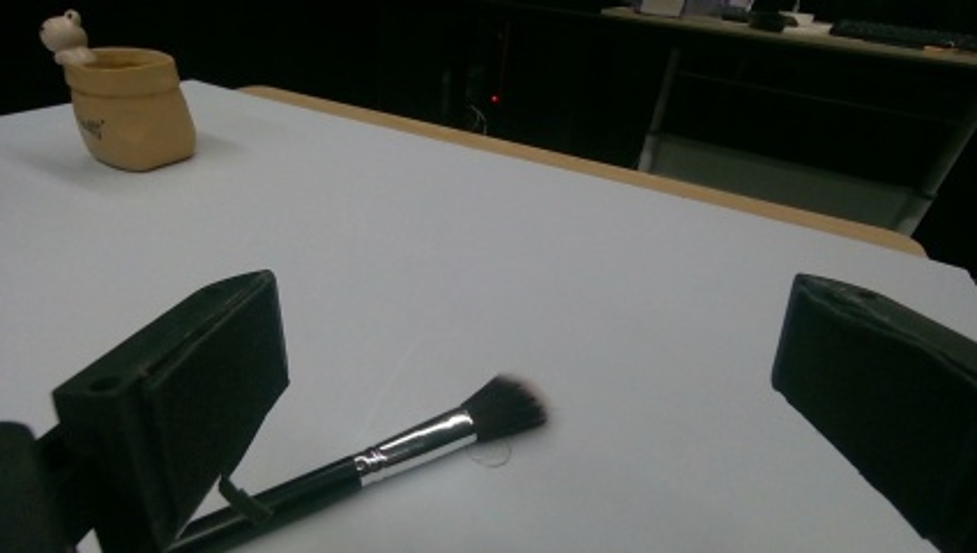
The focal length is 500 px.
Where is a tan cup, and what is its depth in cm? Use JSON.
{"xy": [127, 97], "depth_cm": 36.3}
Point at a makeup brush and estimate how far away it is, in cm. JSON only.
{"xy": [501, 411], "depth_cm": 19.5}
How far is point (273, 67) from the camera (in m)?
1.17
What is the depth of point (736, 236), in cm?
36.4
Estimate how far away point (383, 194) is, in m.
0.39
